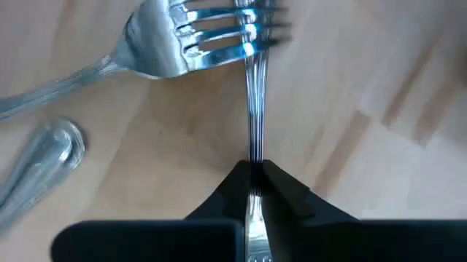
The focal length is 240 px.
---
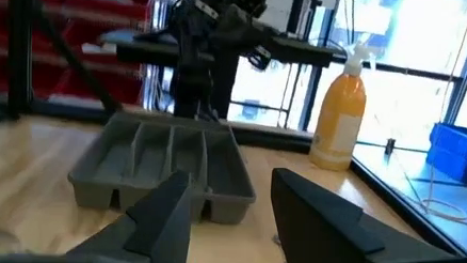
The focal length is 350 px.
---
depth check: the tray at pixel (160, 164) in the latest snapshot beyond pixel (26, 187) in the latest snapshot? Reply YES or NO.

YES

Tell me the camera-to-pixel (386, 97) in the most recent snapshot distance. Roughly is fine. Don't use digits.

three hundred seventy-three centimetres

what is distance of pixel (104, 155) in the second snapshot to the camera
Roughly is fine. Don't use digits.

fifty-seven centimetres

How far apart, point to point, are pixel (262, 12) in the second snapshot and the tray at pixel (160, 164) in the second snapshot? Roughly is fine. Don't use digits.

thirty-one centimetres

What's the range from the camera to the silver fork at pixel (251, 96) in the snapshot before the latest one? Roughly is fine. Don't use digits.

eleven centimetres

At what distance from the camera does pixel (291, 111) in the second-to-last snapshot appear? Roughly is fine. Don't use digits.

twelve centimetres

